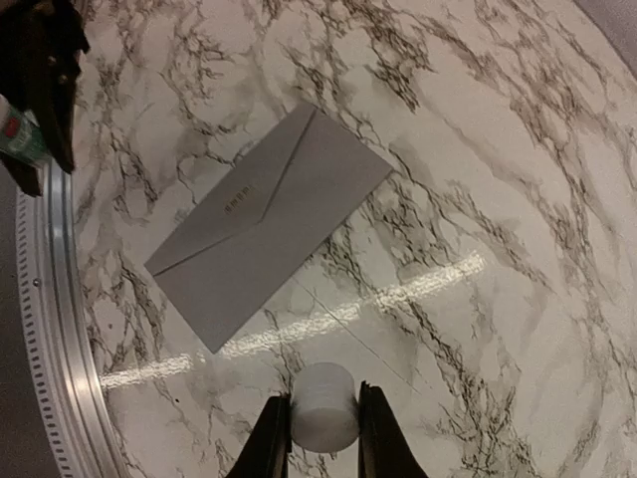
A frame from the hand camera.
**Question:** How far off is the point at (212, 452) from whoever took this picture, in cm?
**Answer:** Looks like 25.3 centimeters.

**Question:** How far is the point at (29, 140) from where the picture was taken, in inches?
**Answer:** Estimated at 4.9 inches.

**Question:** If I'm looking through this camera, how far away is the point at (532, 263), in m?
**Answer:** 0.246 meters.

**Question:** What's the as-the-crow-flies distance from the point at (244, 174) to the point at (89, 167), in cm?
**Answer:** 21.0 centimeters

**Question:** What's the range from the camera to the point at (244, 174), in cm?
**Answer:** Maybe 30.4 centimeters.

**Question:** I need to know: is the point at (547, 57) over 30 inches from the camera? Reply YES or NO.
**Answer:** NO

